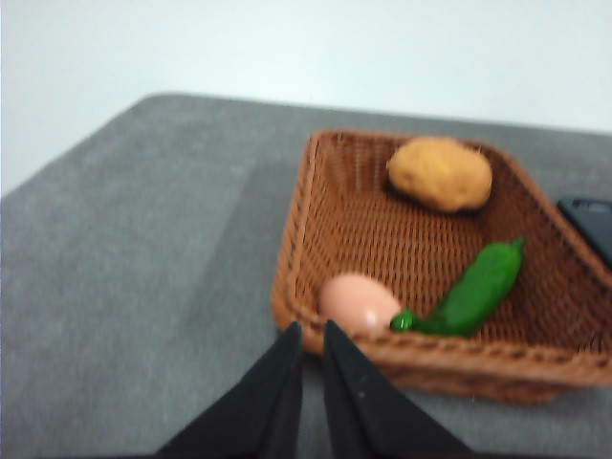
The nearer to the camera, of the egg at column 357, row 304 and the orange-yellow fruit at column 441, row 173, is the egg.
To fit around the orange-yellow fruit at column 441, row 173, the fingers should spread 9.2 cm.
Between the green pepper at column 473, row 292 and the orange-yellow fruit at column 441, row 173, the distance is 13.6 cm.
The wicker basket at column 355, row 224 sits 38.9 cm from the camera.
